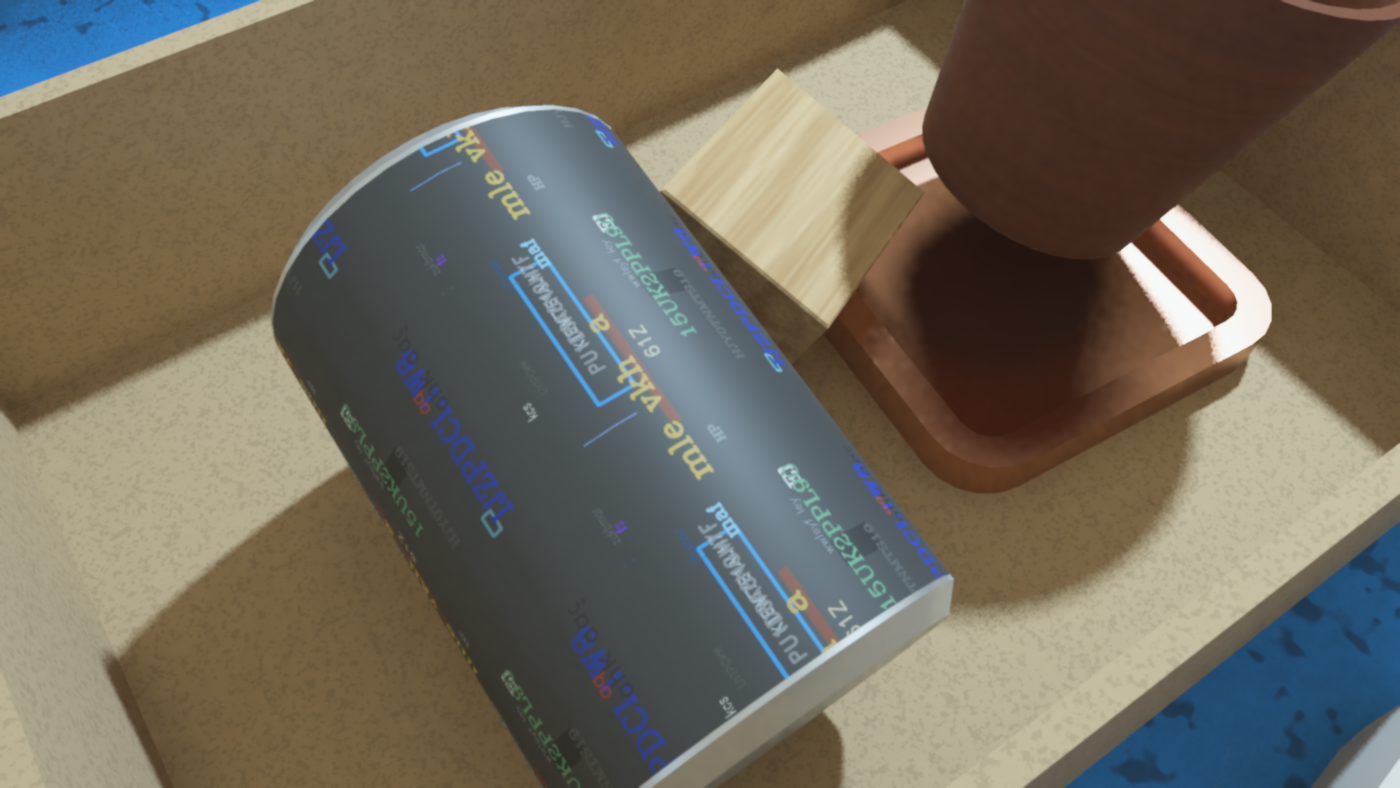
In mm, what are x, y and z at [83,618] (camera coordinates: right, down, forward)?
(-117, 43, 224)

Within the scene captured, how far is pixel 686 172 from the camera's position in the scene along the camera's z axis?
0.785 feet

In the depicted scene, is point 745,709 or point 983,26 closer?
point 745,709

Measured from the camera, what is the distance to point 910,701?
23.3 centimetres

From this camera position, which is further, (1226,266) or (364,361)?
(1226,266)

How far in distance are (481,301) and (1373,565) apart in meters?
0.20

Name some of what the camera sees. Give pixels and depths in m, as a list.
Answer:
- can [595, 455]: 0.171 m

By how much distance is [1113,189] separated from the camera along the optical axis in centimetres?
24.3

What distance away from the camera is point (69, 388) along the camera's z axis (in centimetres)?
26.9

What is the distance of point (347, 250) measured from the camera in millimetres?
187

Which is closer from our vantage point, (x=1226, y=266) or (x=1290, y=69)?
(x=1290, y=69)

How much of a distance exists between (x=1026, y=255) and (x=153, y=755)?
0.22 m

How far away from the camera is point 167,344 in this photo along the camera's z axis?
10.88 inches

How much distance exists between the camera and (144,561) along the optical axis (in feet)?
0.81

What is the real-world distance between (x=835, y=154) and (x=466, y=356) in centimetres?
11.5

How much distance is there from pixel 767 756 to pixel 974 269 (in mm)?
131

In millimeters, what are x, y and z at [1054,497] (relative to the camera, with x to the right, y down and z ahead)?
(78, 23, 259)

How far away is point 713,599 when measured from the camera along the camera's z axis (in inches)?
6.42
